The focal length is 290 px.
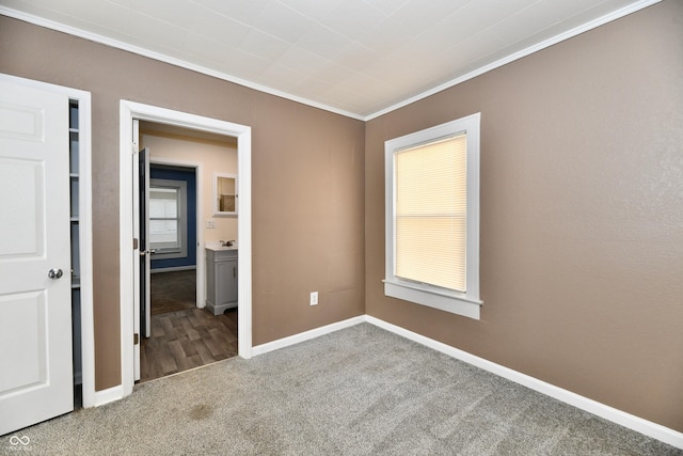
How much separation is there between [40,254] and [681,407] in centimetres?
384

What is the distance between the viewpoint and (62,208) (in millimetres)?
1853

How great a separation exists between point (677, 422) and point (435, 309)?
61.9 inches

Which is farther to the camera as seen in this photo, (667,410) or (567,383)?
(567,383)

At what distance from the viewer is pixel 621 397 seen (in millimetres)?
1808

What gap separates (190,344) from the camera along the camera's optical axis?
3.01m

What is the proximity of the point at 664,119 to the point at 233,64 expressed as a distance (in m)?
2.89

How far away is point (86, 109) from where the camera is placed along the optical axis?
1943mm

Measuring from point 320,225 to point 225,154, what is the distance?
94.4 inches

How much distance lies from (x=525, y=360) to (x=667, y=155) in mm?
1590

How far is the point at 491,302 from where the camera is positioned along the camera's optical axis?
242 centimetres

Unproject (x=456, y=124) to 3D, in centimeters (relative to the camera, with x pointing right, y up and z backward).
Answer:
(103, 93, -261)

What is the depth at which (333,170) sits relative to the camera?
131 inches

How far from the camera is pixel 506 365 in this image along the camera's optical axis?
2336 millimetres

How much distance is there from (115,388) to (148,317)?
1177mm

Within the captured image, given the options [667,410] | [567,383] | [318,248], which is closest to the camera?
[667,410]

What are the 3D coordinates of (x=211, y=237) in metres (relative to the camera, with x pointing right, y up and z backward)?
(-1.99, -0.15, -4.48)

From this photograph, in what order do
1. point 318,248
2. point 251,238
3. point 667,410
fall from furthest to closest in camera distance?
point 318,248, point 251,238, point 667,410

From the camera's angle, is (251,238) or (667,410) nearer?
(667,410)

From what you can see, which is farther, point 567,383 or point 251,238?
point 251,238

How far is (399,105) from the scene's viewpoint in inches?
125

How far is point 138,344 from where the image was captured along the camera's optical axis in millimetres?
2316

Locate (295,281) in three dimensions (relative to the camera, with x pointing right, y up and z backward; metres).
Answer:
(-0.48, -0.55, -3.03)
